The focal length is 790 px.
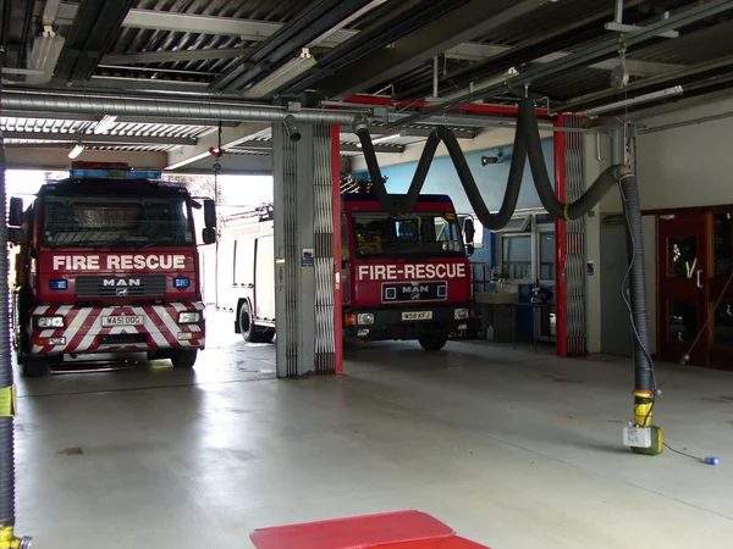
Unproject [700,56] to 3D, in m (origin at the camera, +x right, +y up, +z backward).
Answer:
(4.19, 2.73, -9.95)

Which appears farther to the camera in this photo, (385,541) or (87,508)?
(87,508)

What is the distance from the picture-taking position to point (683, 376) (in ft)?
32.0

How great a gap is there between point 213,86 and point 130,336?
3.20 m

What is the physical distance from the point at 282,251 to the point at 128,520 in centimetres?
585

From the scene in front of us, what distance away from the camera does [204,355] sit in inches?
495

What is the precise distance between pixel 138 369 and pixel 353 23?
585 centimetres

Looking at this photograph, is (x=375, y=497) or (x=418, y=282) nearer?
(x=375, y=497)

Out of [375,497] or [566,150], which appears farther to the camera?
[566,150]

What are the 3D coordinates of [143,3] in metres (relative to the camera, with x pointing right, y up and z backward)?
(-2.06, 2.51, -7.35)

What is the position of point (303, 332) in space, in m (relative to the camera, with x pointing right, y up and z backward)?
(-0.81, -0.75, -10.29)

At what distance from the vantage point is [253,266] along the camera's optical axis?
13.9 m

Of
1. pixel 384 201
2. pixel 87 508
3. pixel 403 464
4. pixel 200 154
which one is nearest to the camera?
pixel 87 508

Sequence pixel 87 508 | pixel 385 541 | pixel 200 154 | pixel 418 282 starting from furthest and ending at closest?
1. pixel 200 154
2. pixel 418 282
3. pixel 87 508
4. pixel 385 541

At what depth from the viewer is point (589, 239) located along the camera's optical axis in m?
12.0

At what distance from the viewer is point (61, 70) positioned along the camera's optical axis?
841cm

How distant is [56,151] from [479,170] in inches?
339

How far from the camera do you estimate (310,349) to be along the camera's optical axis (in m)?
10.3

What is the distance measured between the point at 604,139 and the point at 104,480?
9118mm

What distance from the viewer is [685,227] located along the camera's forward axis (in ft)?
35.0

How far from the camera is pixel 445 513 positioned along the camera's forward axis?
4688 millimetres

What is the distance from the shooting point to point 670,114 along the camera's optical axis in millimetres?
11133

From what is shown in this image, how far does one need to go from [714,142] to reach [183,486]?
839 centimetres
